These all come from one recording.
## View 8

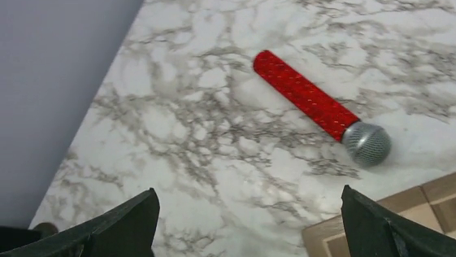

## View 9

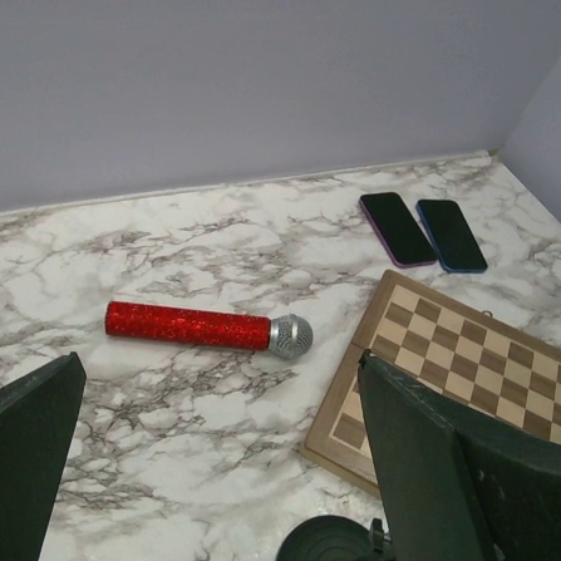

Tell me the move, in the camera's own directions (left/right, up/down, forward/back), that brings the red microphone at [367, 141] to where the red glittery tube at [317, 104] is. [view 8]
Left: 4.7 centimeters, up: 5.0 centimeters, forward: 5.2 centimeters
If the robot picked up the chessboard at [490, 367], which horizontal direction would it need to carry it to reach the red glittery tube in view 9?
Left
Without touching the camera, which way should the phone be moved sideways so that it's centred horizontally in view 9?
Left
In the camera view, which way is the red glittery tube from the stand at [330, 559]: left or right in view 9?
Left
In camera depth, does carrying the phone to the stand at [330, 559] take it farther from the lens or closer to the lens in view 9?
Closer
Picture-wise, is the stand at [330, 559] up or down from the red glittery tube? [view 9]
Down
